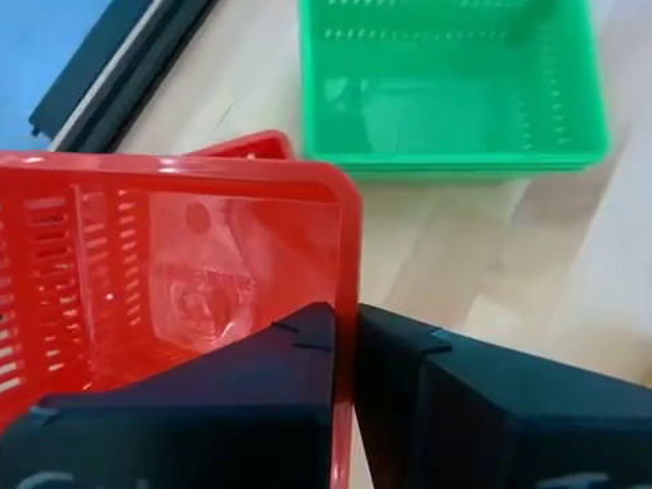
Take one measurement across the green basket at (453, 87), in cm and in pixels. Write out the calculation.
True size ~ 15.5 cm
Edge pixels: (303, 88), (601, 88)
Size in pixels = 601 - 303 = 298 px
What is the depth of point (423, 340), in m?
0.068
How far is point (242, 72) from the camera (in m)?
0.297
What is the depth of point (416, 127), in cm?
29.2
